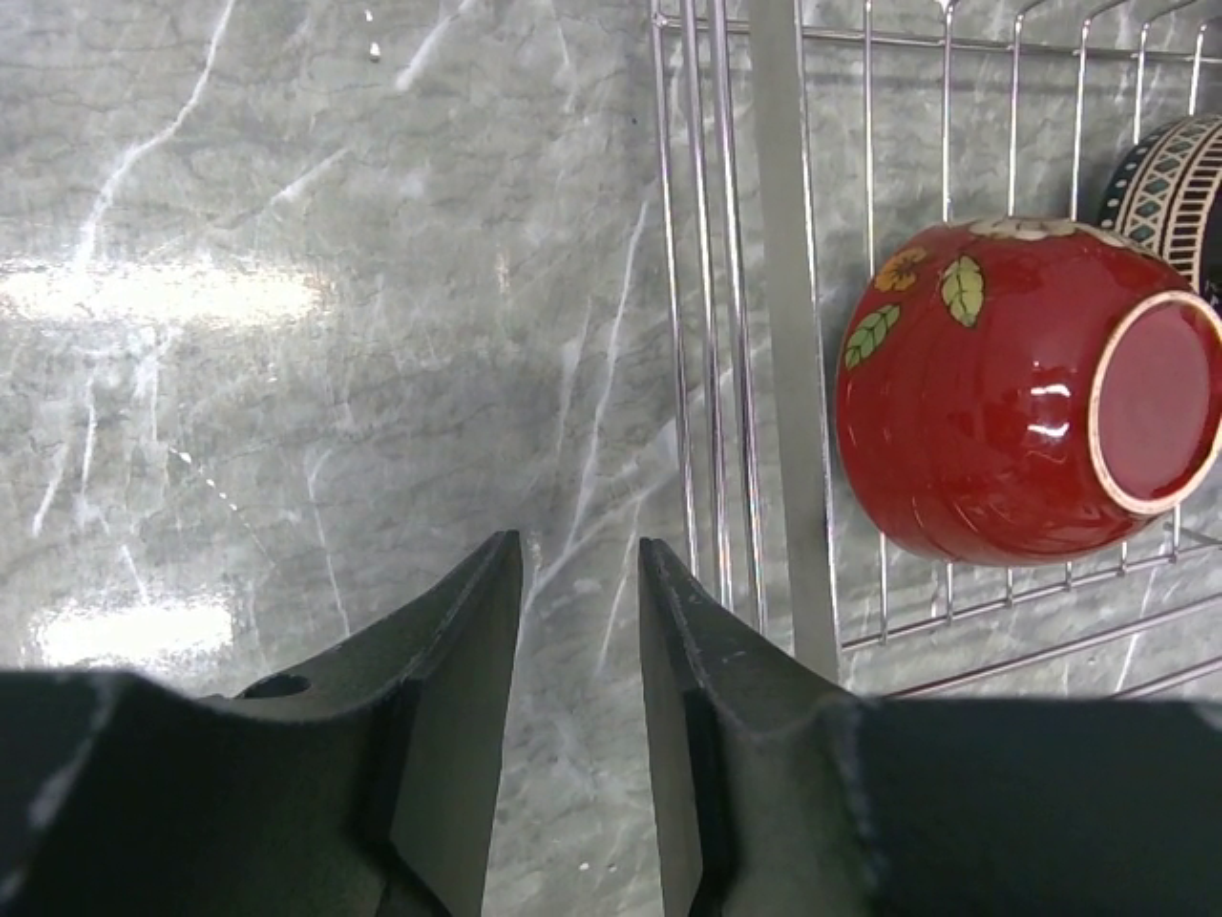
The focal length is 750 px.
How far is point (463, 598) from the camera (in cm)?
10.5
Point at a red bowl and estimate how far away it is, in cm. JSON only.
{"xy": [1028, 386], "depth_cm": 19.1}
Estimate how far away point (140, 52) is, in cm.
18.3
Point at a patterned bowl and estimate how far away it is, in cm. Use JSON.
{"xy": [1159, 199], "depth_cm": 24.8}
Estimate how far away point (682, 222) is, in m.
0.239
